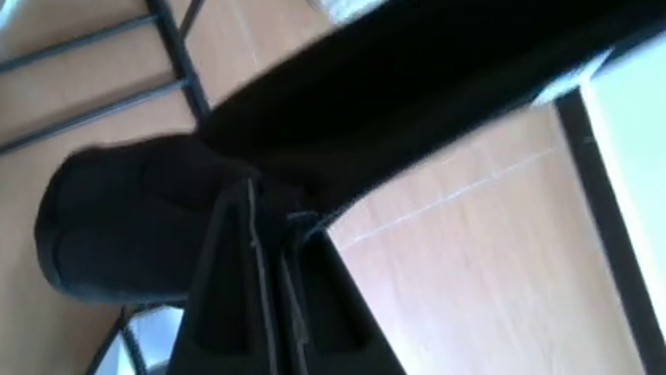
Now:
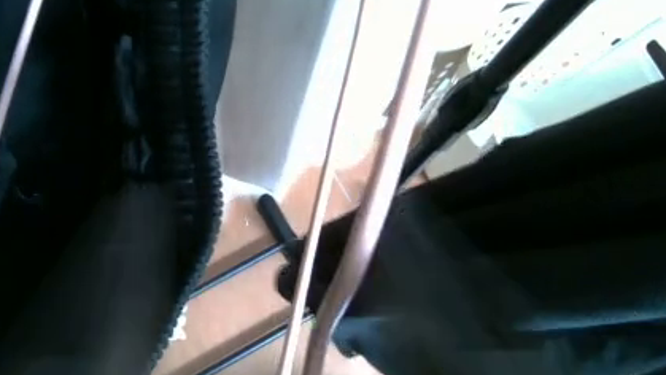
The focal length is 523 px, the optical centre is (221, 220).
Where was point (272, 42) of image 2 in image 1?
out of view
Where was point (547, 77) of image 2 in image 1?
out of view
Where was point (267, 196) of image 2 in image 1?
out of view
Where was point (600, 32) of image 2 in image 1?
out of view
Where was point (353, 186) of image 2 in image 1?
out of view
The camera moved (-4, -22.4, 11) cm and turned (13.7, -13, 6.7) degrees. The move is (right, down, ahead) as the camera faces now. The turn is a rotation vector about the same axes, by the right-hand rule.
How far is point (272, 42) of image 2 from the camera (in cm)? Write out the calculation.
In image 1: out of view, so can't triangulate
Estimated depth: about 66.2 cm
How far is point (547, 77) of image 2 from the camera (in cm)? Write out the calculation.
In image 1: out of view, so can't triangulate
Estimated depth: about 119.3 cm
